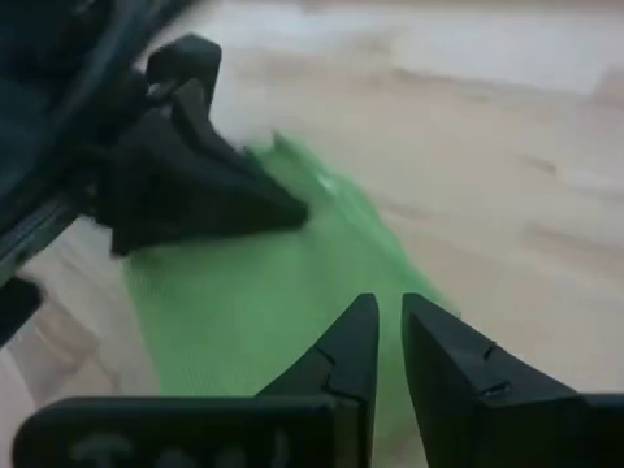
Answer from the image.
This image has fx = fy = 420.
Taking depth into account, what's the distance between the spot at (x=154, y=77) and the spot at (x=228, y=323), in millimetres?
I get 122 millimetres.

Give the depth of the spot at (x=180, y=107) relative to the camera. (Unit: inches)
Approximately 7.2 inches.

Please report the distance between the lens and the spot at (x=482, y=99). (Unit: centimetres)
The spot at (x=482, y=99) sits about 21.2 centimetres away.

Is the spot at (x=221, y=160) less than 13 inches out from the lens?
yes

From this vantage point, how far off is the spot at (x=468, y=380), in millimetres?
Looks like 62 millimetres.

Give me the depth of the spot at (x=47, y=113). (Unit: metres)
Close to 0.142 metres.

